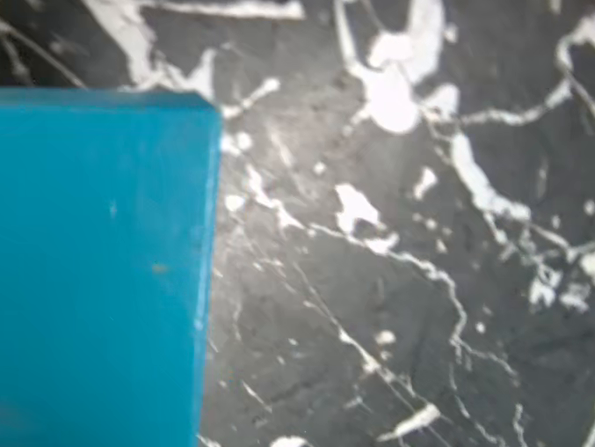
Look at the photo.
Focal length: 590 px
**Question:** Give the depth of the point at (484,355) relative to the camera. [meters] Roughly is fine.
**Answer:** approximately 0.15 meters

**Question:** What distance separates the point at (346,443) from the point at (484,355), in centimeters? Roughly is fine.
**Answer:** approximately 4 centimeters

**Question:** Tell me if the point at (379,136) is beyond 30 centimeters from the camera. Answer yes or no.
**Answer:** no

